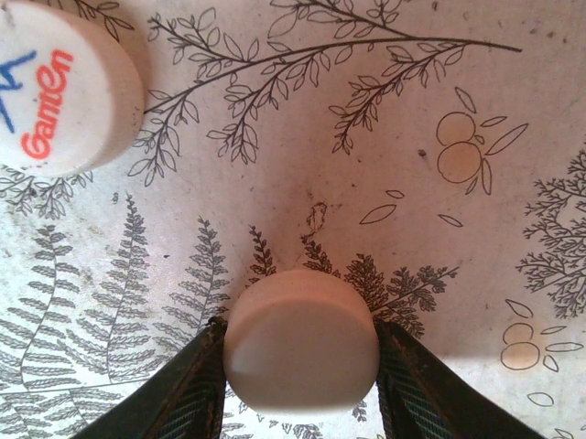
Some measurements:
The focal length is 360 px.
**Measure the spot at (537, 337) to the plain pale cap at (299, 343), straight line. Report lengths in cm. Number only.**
6.7

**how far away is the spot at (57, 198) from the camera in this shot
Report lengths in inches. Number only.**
3.3

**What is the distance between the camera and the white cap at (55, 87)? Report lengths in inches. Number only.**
2.6

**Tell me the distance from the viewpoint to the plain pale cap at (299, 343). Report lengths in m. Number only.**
0.084

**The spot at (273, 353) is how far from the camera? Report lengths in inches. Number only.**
3.3

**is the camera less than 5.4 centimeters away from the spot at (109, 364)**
No

